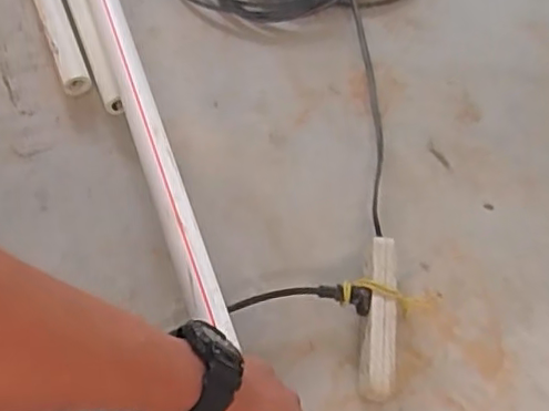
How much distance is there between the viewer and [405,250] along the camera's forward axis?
2.287 ft

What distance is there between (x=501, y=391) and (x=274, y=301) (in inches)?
8.62

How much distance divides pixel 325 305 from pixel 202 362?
21.7cm

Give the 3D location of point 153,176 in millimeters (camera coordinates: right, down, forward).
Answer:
(-110, -26, 610)

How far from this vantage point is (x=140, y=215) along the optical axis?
0.694m

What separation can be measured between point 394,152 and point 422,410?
271mm

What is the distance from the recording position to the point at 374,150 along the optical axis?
0.746 metres

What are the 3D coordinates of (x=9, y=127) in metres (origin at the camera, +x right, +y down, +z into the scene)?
(-0.298, -0.087, 0.740)

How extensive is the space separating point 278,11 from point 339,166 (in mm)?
216

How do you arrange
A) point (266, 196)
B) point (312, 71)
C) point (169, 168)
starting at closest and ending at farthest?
point (169, 168) < point (266, 196) < point (312, 71)

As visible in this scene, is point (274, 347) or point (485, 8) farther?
point (485, 8)

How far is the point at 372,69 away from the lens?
31.17 inches

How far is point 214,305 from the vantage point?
0.580 meters

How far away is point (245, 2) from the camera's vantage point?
806 millimetres

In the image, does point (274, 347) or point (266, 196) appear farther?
point (266, 196)

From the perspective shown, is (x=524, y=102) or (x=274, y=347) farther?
(x=524, y=102)

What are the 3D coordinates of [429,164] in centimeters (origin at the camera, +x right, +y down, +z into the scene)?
(16.7, -4.4, 74.3)

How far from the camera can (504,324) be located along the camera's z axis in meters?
0.657

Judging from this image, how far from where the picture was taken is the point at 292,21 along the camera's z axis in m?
0.807

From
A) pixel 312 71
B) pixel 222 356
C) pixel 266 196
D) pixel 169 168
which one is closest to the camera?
pixel 222 356

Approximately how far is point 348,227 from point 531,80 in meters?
0.288

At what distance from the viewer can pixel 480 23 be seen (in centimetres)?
82.5

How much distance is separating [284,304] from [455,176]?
24.2cm
